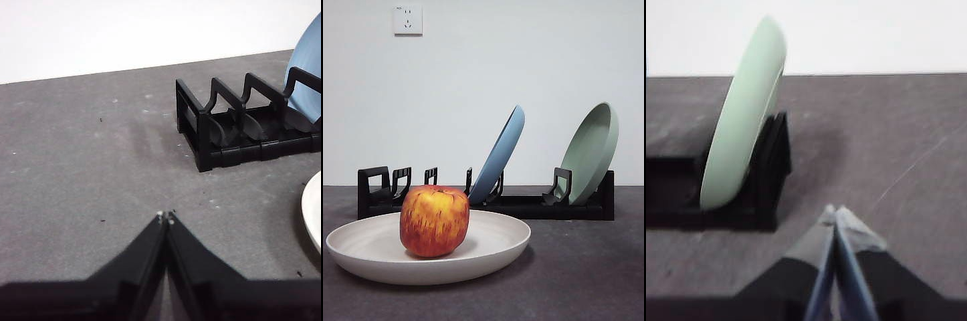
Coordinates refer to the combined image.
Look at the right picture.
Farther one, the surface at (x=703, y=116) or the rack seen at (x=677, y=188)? surface at (x=703, y=116)
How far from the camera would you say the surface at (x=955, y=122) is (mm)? 582
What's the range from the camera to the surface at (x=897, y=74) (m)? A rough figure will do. 0.78
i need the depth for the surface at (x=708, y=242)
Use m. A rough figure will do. 0.40
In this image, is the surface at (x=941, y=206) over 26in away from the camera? Nope
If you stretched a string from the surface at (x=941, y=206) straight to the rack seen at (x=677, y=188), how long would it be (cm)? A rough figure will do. 29
